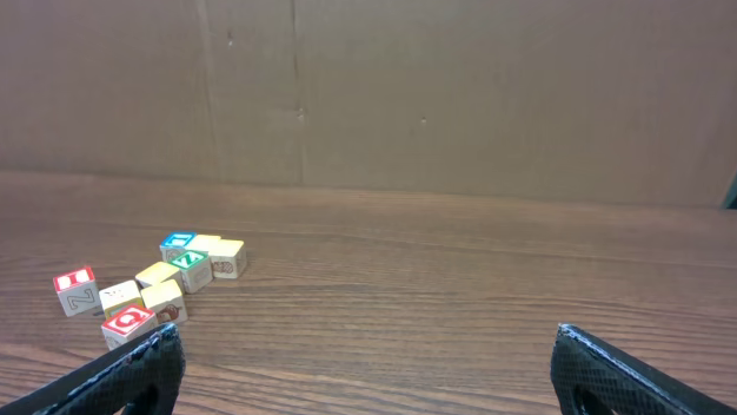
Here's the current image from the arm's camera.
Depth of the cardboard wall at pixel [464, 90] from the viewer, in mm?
561 millimetres
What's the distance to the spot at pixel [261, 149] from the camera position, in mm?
633 millimetres
